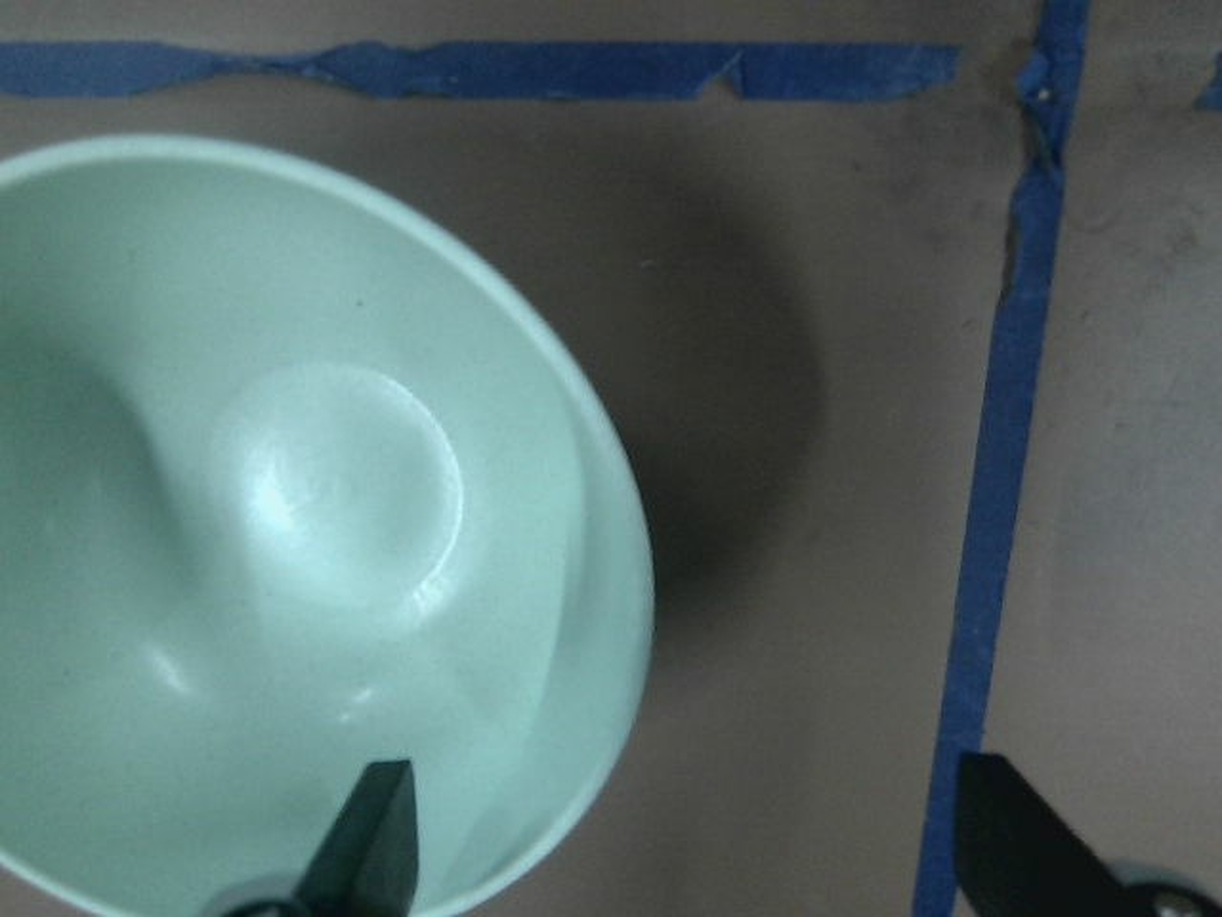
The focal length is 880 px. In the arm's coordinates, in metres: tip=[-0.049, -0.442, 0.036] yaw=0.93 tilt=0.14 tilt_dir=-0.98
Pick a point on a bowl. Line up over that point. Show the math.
Bowl: at (325, 524)
Going straight down, the gripper lands at: (678, 683)
Offset right in the image ≈ -0.075 m
Offset up in the image ≈ 0.039 m
Image right, in the arm's axes = (cos(yaw), sin(yaw)) = (cos(0.93), sin(0.93)) = (0.598, 0.802)
Image up, in the arm's axes = (-sin(yaw), cos(yaw)) = (-0.802, 0.598)
Move = offset right × image right + offset up × image up = -0.075 × (0.598, 0.802) + 0.039 × (-0.802, 0.598) = (-0.076, -0.037) m
Target = tip + move = (-0.049, -0.442) + (-0.076, -0.037) = (-0.125, -0.479) m
Length of the move = √((-0.076)² + (-0.037)²) = 0.085 m
Lined up already (within 0.02 m)? 0.085 ≥ 0.02, so no
